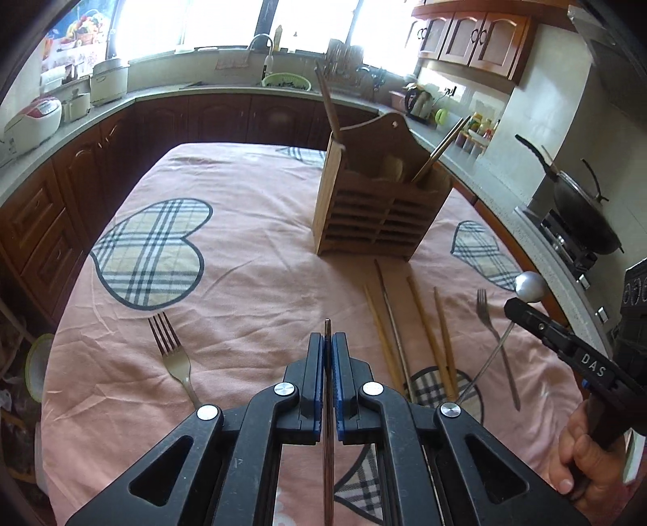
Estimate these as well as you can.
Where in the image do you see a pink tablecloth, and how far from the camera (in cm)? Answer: x=250, y=251, 29.1cm
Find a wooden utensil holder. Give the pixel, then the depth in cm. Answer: x=376, y=202, 27.1cm
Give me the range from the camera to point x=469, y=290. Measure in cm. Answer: 34.7
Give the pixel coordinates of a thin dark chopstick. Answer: x=327, y=445
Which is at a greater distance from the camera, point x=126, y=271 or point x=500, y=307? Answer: point x=500, y=307
